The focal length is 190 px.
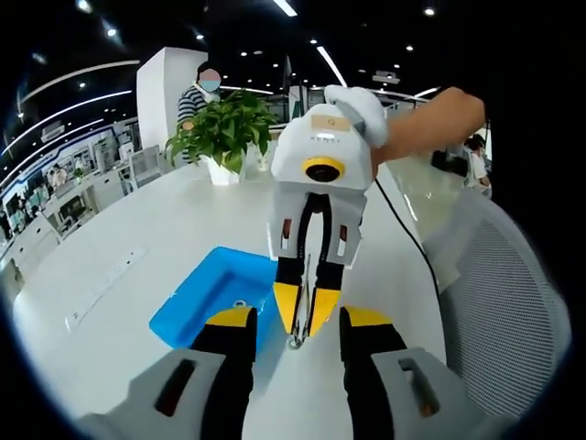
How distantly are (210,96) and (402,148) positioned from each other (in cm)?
156.5

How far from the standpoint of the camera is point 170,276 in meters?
0.286

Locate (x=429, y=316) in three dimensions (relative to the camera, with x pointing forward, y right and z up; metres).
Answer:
(0.205, 0.192, -0.138)

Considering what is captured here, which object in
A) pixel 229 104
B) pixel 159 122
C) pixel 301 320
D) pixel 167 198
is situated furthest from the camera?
pixel 159 122

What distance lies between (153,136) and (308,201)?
11.602 feet

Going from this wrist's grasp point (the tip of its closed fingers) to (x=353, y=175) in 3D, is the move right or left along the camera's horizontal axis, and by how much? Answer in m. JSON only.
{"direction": "right", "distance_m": 0.036}

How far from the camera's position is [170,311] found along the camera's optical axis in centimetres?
18.4

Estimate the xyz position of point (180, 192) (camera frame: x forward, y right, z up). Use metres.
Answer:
(0.642, -0.444, 0.106)

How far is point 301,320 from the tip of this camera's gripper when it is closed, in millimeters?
48

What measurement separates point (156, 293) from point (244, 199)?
373 millimetres

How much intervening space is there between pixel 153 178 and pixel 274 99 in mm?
4494

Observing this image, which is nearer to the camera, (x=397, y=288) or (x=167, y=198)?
(x=397, y=288)

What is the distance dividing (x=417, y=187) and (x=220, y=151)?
3394 mm

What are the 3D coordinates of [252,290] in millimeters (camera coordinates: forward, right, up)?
(272, -66, -104)

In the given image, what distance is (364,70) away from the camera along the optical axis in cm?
385.7

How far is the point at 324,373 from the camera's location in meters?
0.163

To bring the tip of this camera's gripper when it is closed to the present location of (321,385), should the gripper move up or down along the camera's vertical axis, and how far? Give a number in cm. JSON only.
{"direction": "down", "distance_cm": 11.7}

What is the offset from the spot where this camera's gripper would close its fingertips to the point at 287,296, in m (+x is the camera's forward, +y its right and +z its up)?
(0.035, -0.011, -0.004)

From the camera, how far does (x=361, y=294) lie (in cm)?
26.0

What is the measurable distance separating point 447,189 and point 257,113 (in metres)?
3.879

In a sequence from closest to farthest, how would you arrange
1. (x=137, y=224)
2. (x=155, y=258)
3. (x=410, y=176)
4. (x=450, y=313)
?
(x=450, y=313) < (x=155, y=258) < (x=137, y=224) < (x=410, y=176)

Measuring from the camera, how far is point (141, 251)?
0.340m

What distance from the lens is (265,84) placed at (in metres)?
4.510

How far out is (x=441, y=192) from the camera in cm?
273.4

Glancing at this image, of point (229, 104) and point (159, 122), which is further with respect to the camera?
point (159, 122)

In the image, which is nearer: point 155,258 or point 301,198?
point 301,198

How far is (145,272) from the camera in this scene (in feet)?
0.936
